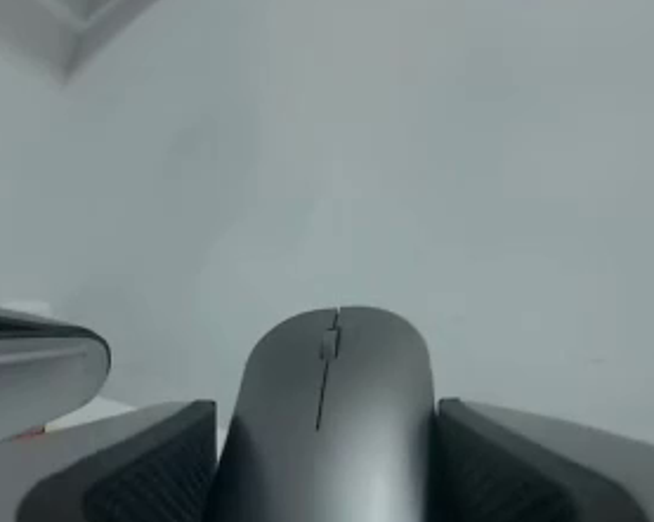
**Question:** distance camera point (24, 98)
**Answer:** 69.8 cm

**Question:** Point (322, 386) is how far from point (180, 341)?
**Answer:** 72.1 cm

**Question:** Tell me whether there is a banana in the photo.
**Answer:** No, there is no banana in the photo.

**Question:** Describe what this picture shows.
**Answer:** A grey computer mouse sits between two dark ridged gripper fingers in front of a plain pale surface, with a rounded pale object with a dark edge at the left.

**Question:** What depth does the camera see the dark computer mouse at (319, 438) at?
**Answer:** 7.7 cm

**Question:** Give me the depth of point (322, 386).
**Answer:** 8.9 cm

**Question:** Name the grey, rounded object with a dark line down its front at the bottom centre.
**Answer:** It is a computer mouse.

